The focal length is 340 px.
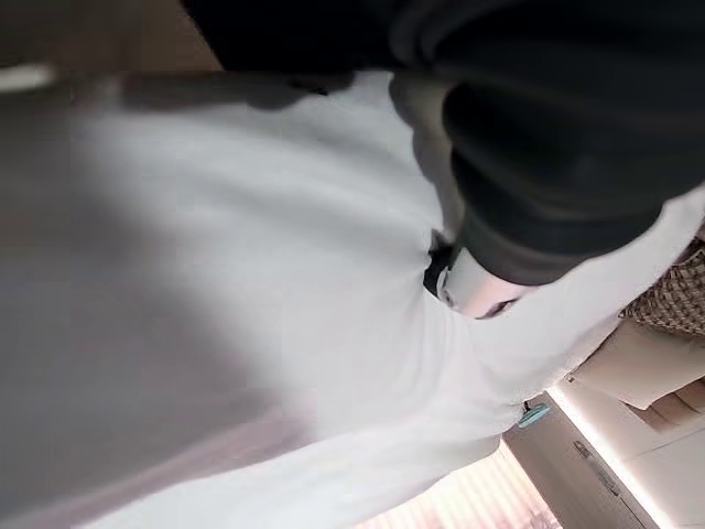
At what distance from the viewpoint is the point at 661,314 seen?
39.81 inches
